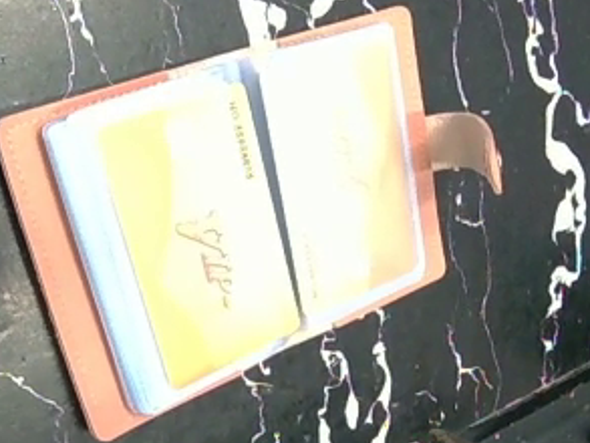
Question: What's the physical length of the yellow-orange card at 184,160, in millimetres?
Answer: 88mm.

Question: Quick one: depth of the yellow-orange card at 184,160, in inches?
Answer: 9.5in.

